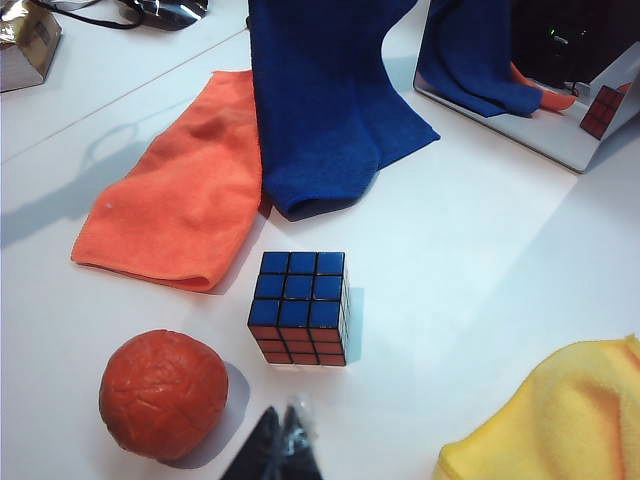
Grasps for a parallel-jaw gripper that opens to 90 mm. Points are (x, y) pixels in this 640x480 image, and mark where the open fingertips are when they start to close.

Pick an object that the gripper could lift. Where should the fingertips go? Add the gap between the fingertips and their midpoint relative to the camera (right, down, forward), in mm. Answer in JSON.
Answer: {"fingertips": [[110, 463], [221, 336]], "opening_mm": 90, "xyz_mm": [-94, 94, 274]}

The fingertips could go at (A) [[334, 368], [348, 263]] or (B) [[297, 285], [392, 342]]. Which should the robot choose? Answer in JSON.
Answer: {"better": "A", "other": "finger_hits_object"}

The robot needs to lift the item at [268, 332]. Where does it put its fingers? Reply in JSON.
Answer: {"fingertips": [[242, 315], [369, 305]]}

